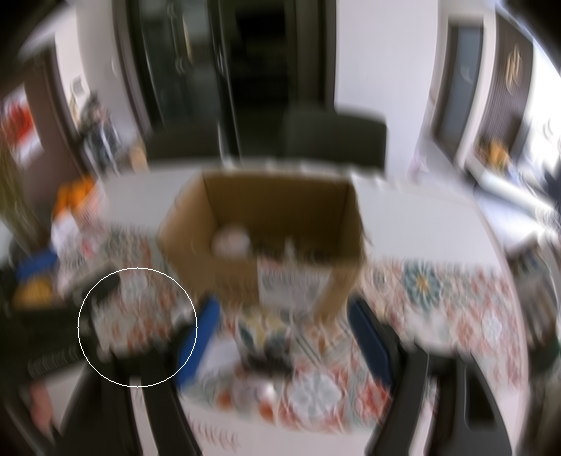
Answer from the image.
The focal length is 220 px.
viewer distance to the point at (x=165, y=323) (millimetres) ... 313
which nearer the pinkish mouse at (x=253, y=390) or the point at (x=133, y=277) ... pinkish mouse at (x=253, y=390)
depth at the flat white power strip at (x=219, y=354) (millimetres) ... 269
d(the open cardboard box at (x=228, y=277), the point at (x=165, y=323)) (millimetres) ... 185
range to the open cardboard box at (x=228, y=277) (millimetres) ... 242
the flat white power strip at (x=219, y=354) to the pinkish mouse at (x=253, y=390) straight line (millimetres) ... 74
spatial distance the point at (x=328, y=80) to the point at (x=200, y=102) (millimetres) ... 967
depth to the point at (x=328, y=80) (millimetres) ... 977
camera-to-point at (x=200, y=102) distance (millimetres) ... 1311
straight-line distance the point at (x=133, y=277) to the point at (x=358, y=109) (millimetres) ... 1376
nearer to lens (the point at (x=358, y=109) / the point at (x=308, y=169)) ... point at (x=308, y=169)
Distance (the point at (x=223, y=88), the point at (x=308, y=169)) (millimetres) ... 1176
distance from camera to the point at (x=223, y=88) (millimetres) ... 1189
